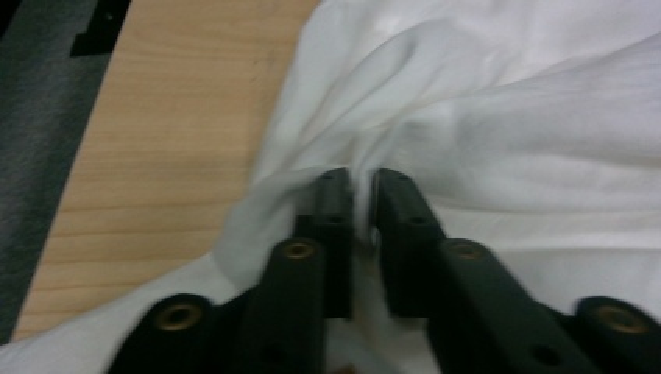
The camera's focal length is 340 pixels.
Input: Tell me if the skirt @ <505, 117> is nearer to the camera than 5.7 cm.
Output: no
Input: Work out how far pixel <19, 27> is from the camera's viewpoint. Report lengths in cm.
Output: 119.0 cm
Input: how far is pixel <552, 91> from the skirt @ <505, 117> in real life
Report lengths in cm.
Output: 2.5 cm
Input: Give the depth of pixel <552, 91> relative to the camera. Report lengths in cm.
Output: 13.1 cm
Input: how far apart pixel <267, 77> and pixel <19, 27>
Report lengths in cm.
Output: 157.0 cm
